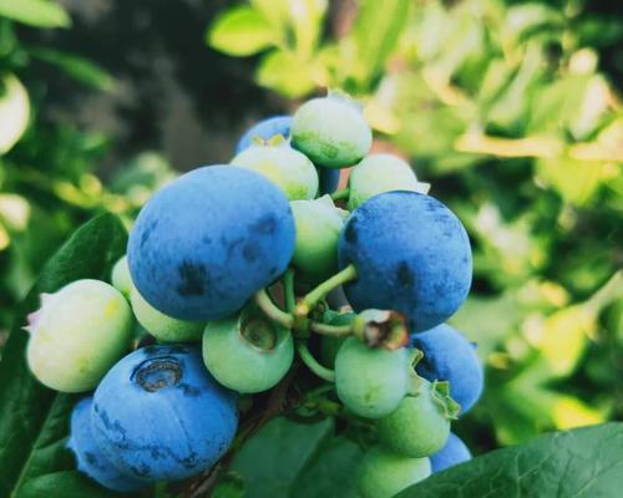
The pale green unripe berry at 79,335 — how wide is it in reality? about 0.012 m
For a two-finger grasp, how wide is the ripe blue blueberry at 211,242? about 0.016 m
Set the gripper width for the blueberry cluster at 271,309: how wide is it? about 0.042 m
